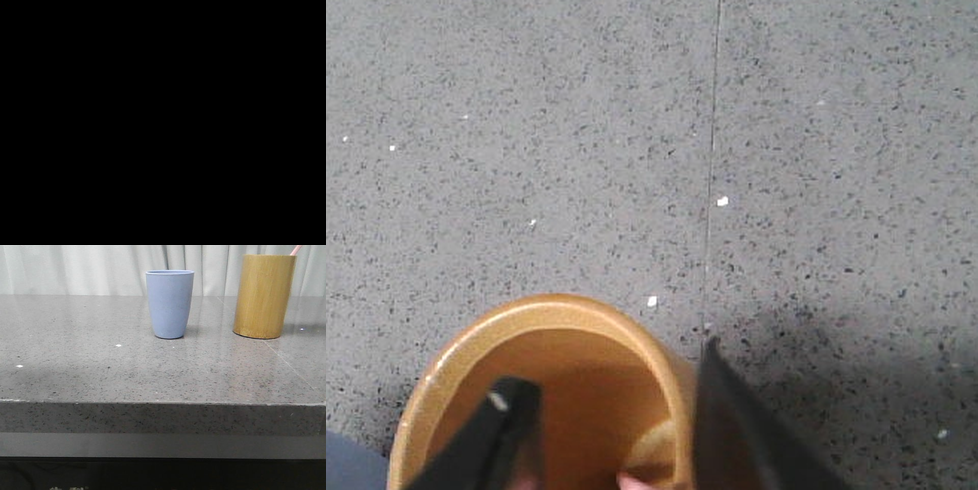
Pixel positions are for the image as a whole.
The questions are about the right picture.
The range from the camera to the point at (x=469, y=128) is 42.0 centimetres.
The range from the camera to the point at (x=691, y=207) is 33.9 centimetres.
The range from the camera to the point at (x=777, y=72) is 35.0 centimetres.
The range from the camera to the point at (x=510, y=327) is 19.6 centimetres.
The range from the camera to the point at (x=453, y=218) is 39.7 centimetres.
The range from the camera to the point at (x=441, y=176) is 41.4 centimetres.
